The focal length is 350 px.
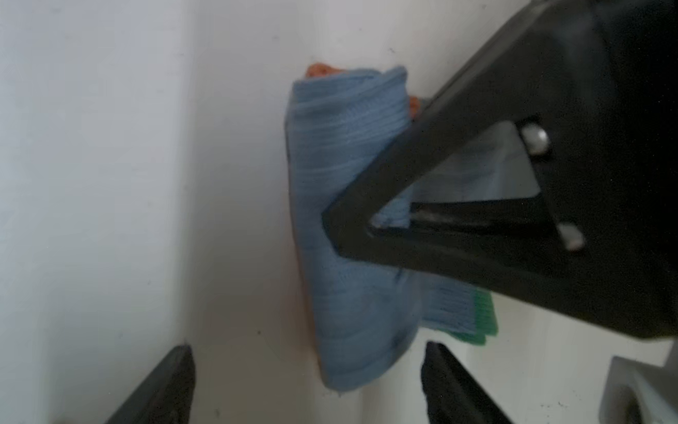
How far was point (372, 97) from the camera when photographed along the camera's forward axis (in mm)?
100

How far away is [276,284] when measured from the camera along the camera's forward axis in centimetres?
12.6

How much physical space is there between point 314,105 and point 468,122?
0.148 ft

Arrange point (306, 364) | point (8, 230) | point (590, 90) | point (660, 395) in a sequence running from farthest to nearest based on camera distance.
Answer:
point (306, 364) → point (660, 395) → point (8, 230) → point (590, 90)

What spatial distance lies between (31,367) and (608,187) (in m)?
0.134

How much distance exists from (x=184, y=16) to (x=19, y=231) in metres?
0.068

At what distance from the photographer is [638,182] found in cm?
6.3

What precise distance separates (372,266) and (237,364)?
5.5 centimetres

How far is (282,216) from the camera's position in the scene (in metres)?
0.122

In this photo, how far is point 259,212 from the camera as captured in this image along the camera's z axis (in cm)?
11.7

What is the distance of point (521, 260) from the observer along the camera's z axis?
0.090 metres

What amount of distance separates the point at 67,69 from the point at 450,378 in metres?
0.115

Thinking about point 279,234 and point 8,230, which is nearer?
point 8,230

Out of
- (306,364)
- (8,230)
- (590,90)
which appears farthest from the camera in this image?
(306,364)

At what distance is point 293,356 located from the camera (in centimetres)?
13.5

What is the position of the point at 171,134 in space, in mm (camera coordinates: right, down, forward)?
(-49, -21, 96)

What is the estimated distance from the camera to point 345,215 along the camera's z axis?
0.350 ft

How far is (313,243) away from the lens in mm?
116

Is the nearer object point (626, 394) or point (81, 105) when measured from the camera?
point (81, 105)

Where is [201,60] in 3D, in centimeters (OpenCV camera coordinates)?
(-4.1, -4.3, 9.6)

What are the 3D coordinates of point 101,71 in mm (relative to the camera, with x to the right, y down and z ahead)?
(-63, -35, 82)

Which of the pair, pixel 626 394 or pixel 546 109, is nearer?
pixel 546 109

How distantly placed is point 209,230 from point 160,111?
3.7 centimetres
